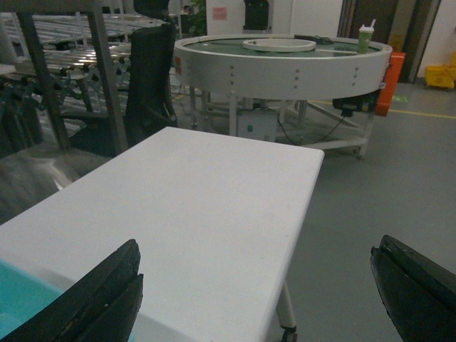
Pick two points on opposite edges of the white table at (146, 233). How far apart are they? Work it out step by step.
Real size ~ 48.8 cm
Edge pixels: (20, 214), (292, 255)
Size in pixels = sqrt((292 - 20)**2 + (255 - 214)**2) = 275 px
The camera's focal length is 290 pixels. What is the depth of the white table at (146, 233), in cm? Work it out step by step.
Depth = focal length * real size / size in pixels = 290 * 48.8 / 275 = 51.5 cm
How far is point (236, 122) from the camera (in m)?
1.872
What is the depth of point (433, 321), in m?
0.078
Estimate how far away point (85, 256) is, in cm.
43.5
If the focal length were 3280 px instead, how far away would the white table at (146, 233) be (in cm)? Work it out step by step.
Depth = focal length * real size / size in pixels = 3280 * 48.8 / 275 = 582.1 cm
